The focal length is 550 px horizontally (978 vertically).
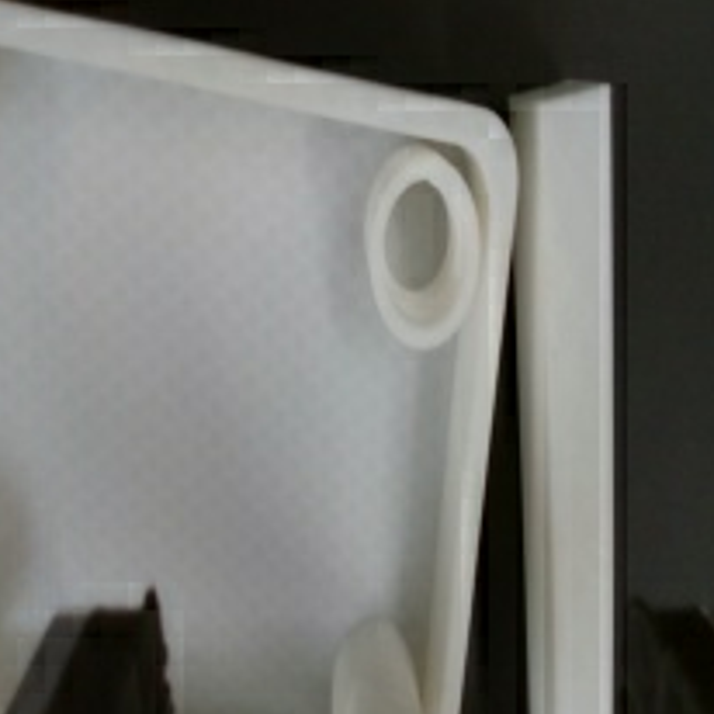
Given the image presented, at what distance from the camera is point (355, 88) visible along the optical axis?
0.160m

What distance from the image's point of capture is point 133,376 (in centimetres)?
19.4

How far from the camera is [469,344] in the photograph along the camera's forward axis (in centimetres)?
19.4

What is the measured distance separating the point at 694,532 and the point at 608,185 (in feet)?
0.335

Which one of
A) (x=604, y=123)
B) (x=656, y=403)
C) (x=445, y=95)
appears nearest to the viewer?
(x=604, y=123)

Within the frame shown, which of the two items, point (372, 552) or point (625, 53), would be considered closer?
point (625, 53)

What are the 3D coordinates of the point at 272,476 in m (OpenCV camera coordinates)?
(-0.031, 0.025, 0.202)

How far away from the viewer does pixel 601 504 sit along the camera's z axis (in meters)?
0.179

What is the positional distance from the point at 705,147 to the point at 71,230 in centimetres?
21.7

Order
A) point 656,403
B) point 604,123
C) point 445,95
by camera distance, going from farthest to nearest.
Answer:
point 656,403 > point 445,95 > point 604,123

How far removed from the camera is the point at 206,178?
18.4 centimetres

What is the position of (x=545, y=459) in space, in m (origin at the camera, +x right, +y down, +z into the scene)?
(0.060, 0.018, 0.175)

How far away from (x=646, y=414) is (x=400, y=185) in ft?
0.362

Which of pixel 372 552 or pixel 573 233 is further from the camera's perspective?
pixel 372 552

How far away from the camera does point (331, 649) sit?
0.215 m

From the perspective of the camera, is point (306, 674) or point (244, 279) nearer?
point (244, 279)

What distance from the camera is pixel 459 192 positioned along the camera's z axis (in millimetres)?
162

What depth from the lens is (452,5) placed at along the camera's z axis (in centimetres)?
17.9

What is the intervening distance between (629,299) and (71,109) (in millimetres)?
194

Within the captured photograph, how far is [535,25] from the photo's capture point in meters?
0.181

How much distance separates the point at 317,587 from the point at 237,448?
43 millimetres

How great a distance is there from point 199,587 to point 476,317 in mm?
118

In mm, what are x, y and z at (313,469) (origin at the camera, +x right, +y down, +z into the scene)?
(-16, 23, 202)
